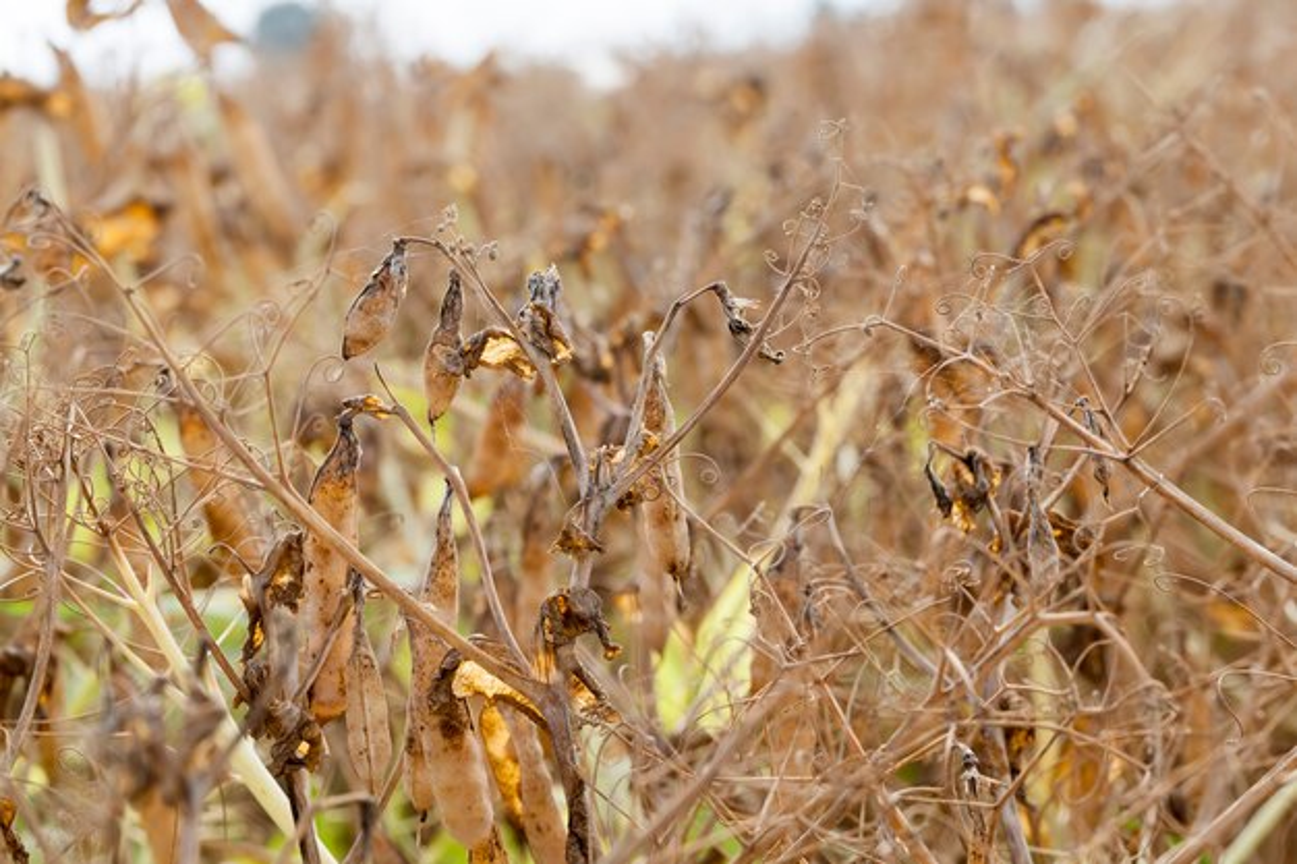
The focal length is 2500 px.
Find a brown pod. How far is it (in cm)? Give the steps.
Pixel: (427, 657)
Edges: (415, 807), (448, 483)
Span in pixels = √((448 - 415)² + (807 - 483)²) = 326 px
Physical span ≈ 6.3 cm
Depth = focal length × physical span / span in pixels = 2500 × 6.3 / 326 = 48.3 cm
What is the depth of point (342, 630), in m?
0.500
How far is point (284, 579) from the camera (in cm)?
50.1
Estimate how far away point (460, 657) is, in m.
0.474
